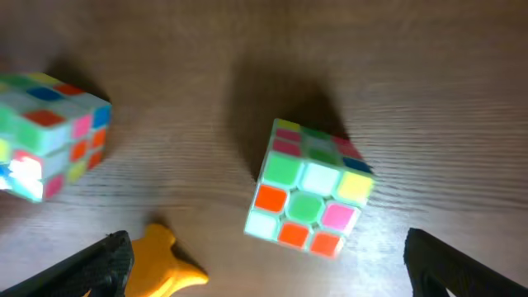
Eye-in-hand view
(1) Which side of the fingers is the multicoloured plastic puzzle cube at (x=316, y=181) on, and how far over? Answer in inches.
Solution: Approximately 1.1 inches to the right.
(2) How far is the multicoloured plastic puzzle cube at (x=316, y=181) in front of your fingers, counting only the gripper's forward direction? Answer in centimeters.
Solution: 4.5 centimeters along the approach axis.
